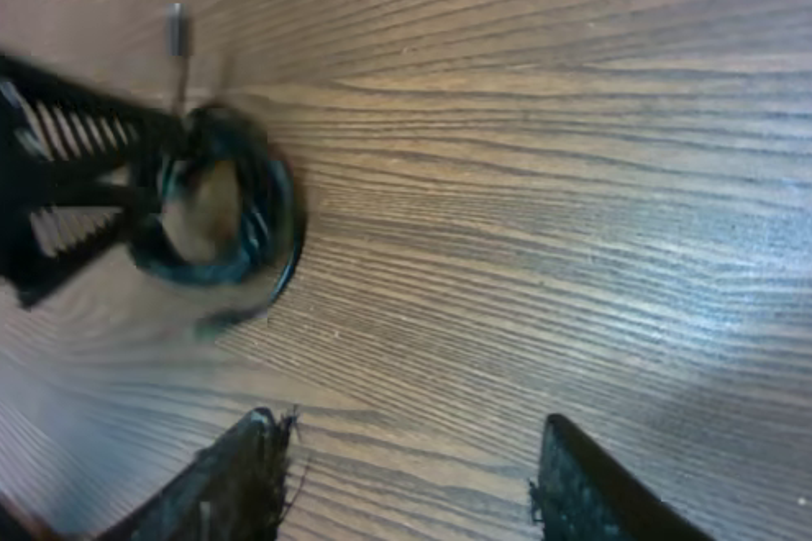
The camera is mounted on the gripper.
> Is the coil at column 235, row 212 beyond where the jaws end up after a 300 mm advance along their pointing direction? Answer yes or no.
no
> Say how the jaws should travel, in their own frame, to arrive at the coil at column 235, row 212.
left 114 mm, down 46 mm and forward 229 mm
